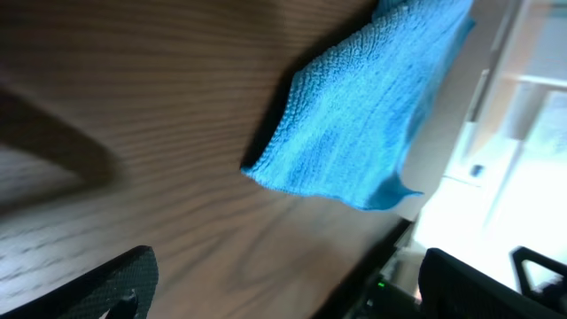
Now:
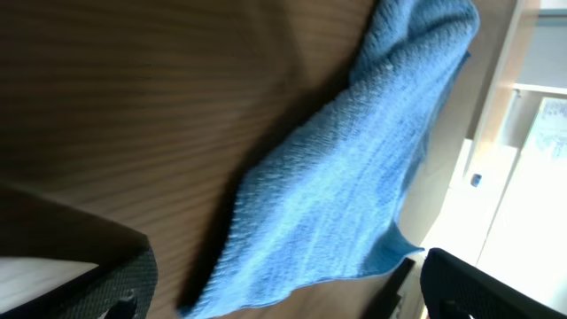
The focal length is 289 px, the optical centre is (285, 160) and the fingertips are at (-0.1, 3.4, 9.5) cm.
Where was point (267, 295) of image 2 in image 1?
[299, 185]
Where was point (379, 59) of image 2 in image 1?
[397, 3]
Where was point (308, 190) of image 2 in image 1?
[335, 99]
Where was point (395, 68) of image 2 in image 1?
[409, 9]
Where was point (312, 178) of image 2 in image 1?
[340, 85]
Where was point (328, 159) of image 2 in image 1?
[353, 71]
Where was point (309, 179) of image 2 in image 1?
[338, 84]
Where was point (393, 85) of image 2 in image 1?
[406, 23]
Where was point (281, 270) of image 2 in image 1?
[310, 167]
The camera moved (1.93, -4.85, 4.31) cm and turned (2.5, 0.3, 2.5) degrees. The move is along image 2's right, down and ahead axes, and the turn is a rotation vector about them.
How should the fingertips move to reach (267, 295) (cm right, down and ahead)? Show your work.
Same point in image 1: (299, 185)
Lens distortion: small
With the camera's turn undone = (299, 185) rotated by (-2.5, -0.3, -2.5) degrees = (299, 197)
Parallax in y = 197 - 295 = -98 px
Pixels from centre = 197 - 160 = 37 px
Depth = (focal length * move down - pixels from centre * move ahead) / parallax = (289 * (-4.85) - 37 * 4.31) / (-98) = (-1401.65 - 159.47) / (-98) = -1561.12 / (-98) = 15.9 cm
Right of the camera = (x - centre x) * depth / focal length = (267 - 285) * 15.9 / 289 = -1.0 cm
Down from the camera = (y - centre y) * depth / focal length = (295 - 160) * 15.9 / 289 = 7.4 cm
From the fingertips = (right, down, depth) - fingertips = (-1.0, 7.4, 15.9) - (-0.1, 3.4, 9.5) = (-0.9, 4.0, 6.4) cm
If I closed now, would that point be between the fingertips? no
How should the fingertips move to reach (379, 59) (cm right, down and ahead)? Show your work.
Same point in image 1: (397, 3)
Lens distortion: small
With the camera's turn undone = (397, 3) rotated by (-2.5, -0.3, -2.5) degrees = (386, 15)
Parallax in y = 15 - 59 = -44 px
Pixels from centre = 15 - 160 = -145 px
Depth = (focal length * move down - pixels from centre * move ahead) / parallax = (289 * (-4.85) - (-145) * 4.31) / (-44) = (-1401.65 - (-624.95)) / (-44) = -776.7 / (-44) = 17.7 cm
Right of the camera = (x - centre x) * depth / focal length = (379 - 285) * 17.7 / 289 = 5.8 cm
Down from the camera = (y - centre y) * depth / focal length = (59 - 160) * 17.7 / 289 = -6.2 cm
From the fingertips = (right, down, depth) - fingertips = (5.8, -6.2, 17.7) - (-0.1, 3.4, 9.5) = (5.9, -9.6, 8.2) cm
If I closed now, would that point be between the fingertips? no
